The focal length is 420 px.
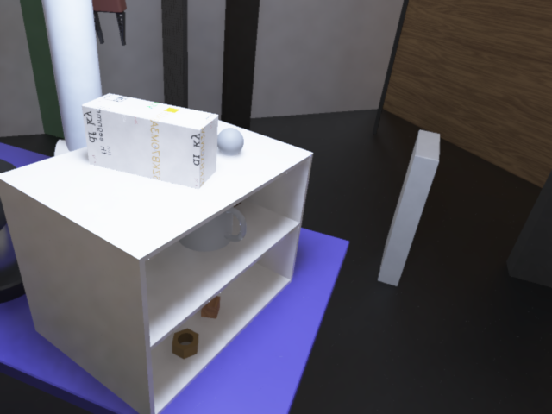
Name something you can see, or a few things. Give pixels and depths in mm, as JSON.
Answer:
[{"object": "box", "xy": [151, 140], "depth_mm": 540}, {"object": "cube", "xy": [211, 308], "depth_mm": 717}, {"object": "ball", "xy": [230, 141], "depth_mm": 632}, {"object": "nut", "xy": [185, 348], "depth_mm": 643}]

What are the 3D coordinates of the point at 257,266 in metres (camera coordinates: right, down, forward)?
(-0.038, 0.122, 0.861)

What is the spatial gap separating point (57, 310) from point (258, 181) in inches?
13.27

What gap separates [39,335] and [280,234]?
16.50 inches

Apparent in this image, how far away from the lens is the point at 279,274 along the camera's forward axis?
33.37 inches

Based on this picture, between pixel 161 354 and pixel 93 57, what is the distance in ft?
1.853

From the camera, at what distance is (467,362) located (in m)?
1.740

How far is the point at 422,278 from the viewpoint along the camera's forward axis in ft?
7.177

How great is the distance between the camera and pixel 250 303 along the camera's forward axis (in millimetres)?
770

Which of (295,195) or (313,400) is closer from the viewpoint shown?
(295,195)

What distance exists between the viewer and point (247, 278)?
2.718 ft

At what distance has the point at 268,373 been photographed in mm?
655

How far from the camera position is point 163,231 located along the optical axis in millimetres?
470

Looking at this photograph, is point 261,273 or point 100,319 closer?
point 100,319

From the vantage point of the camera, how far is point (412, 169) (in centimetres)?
180.5

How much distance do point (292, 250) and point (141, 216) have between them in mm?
371

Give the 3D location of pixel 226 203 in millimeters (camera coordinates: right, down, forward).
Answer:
(-63, -4, 535)

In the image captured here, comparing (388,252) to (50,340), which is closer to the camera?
(50,340)
